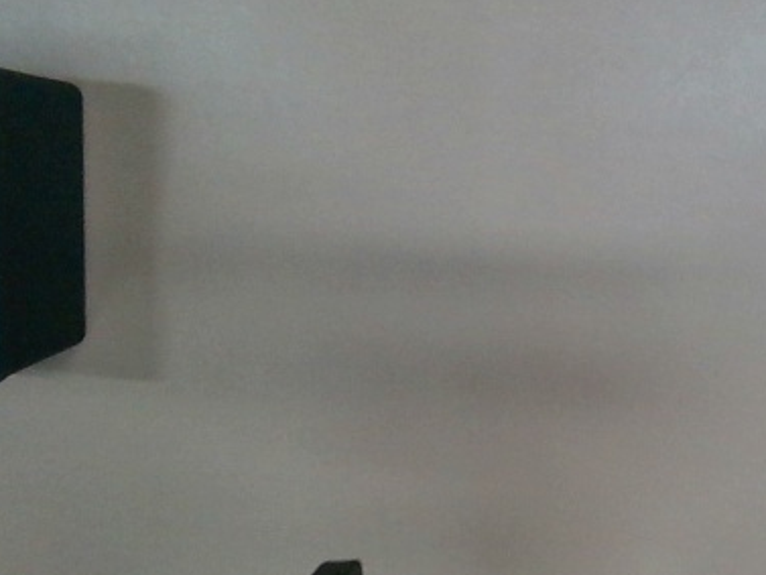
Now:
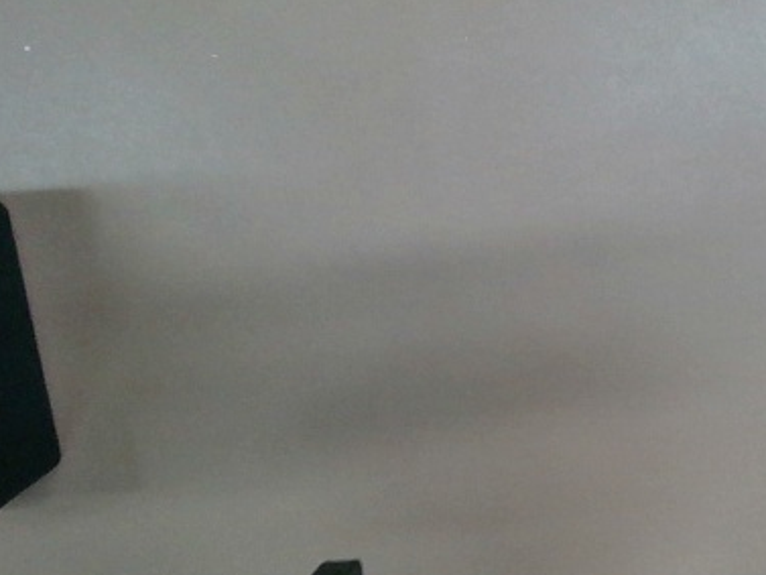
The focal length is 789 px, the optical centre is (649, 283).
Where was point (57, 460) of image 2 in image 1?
[81, 337]
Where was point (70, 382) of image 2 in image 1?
[106, 266]
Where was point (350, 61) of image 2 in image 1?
[423, 11]
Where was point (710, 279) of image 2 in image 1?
[724, 278]
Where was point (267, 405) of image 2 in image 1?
[284, 321]
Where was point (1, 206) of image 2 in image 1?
[76, 89]
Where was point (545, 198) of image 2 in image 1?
[582, 172]
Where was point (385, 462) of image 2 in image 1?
[383, 396]
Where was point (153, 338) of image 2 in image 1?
[191, 238]
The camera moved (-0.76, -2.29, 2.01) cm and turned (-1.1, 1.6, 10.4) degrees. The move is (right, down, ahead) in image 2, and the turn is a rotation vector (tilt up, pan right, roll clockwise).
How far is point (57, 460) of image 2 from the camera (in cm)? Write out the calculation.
In image 1: (81, 337)
Lens distortion: too large to triangulate
Depth ≈ 64.3 cm
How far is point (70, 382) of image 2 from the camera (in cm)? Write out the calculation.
In image 1: (106, 266)
Lens distortion: too large to triangulate
Depth ≈ 63.7 cm
